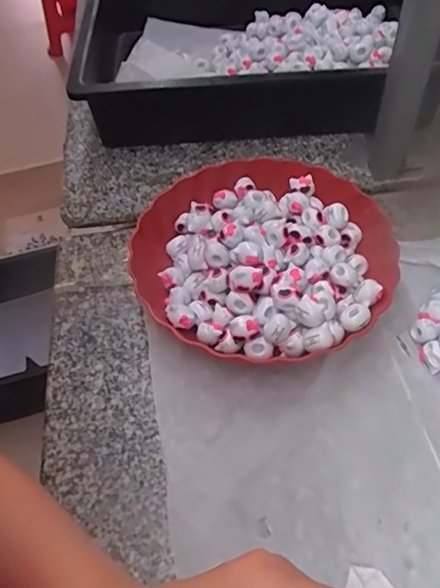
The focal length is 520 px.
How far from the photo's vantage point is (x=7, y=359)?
1.37 metres

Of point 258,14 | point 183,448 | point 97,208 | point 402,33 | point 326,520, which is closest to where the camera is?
point 326,520

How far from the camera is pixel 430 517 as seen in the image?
380mm

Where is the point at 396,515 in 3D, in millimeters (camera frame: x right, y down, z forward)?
(130, 162, 382)

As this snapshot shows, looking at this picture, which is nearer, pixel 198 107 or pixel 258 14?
pixel 198 107

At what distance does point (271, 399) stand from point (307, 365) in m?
0.04

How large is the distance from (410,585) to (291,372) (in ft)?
0.59

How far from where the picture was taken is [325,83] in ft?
1.88

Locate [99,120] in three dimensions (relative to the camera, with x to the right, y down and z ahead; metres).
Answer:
(-0.145, -0.209, 0.619)

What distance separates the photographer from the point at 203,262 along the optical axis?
494 mm

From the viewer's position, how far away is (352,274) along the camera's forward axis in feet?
1.55

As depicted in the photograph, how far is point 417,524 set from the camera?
378mm

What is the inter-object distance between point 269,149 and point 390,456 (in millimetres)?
390

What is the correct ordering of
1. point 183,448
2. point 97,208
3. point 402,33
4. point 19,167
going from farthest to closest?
point 19,167
point 97,208
point 402,33
point 183,448

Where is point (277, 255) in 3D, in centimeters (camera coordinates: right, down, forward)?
(5.5, -3.7, 49.5)

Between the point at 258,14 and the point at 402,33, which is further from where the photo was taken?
the point at 258,14

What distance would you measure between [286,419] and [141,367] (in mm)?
138

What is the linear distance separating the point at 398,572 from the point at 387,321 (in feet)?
0.69

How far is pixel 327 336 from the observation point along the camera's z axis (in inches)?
16.65

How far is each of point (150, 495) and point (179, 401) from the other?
7.9 cm

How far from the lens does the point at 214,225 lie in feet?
1.71

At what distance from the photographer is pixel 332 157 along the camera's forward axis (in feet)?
2.06

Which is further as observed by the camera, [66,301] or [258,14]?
[258,14]
